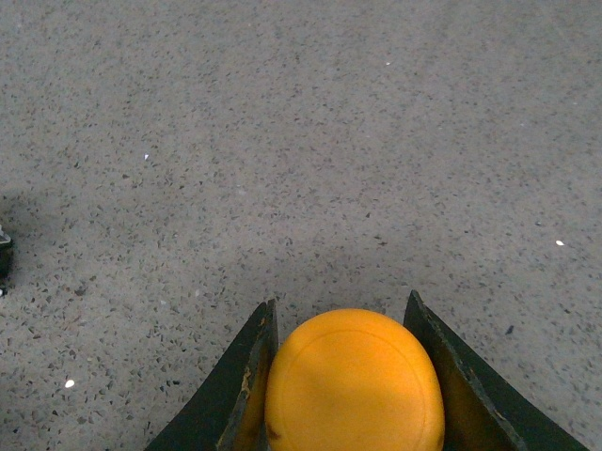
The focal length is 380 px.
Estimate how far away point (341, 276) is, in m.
0.18
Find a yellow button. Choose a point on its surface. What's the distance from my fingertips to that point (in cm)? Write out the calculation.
Where the fingertips would meet: pixel (333, 310), depth ≈ 10.2 cm
Yellow button: pixel (354, 384), depth ≈ 7.5 cm
Ahead = object depth − fingertip depth = 7.5 − 10.2 = -2.7 cm
Right of the fingertips ≈ 0.2 cm
Down from the fingertips ≈ 0.9 cm
Total distance = √(ahead² + right² + down²) = √((-2.7)² + 0.2² + 0.9²) = 2.9 cm
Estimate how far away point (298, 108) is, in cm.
23.2
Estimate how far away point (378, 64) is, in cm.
25.9
